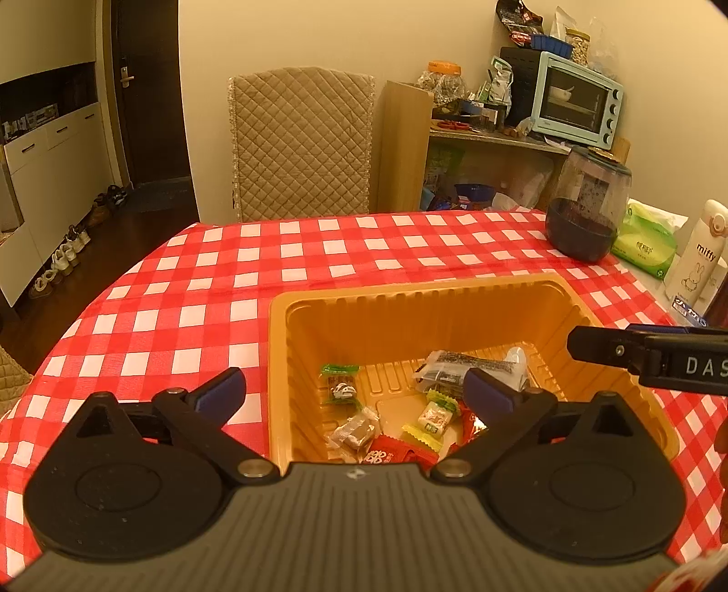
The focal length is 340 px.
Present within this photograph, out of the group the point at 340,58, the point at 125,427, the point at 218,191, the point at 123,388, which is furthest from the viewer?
the point at 218,191

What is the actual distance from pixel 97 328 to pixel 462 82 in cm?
116.2

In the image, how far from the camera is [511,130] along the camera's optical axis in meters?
0.906

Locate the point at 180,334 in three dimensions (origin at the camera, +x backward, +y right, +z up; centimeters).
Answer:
(-29.4, -16.8, -4.5)

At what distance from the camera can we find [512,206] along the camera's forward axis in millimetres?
1078

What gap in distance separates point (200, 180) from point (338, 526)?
4.365 ft

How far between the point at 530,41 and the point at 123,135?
2.964m

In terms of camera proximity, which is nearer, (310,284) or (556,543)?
(556,543)

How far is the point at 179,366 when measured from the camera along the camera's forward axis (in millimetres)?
266

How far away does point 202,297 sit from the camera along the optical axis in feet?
1.108

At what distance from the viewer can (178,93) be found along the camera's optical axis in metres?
2.102

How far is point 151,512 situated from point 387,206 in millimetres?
1216

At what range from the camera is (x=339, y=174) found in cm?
100.6

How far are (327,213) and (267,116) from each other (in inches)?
14.35

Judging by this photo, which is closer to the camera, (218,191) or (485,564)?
(485,564)

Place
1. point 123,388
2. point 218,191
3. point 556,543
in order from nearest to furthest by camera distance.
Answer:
point 556,543
point 123,388
point 218,191

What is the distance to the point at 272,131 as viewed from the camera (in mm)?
888

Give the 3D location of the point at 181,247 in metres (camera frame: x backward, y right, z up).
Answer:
(-0.417, -0.235, 0.055)

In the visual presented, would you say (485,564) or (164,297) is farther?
(164,297)

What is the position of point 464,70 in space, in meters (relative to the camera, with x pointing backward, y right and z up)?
(-1.041, 0.411, 0.819)

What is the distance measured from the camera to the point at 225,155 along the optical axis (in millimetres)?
1113

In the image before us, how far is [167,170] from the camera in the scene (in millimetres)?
2491

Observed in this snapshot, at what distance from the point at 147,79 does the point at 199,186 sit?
6.115 ft
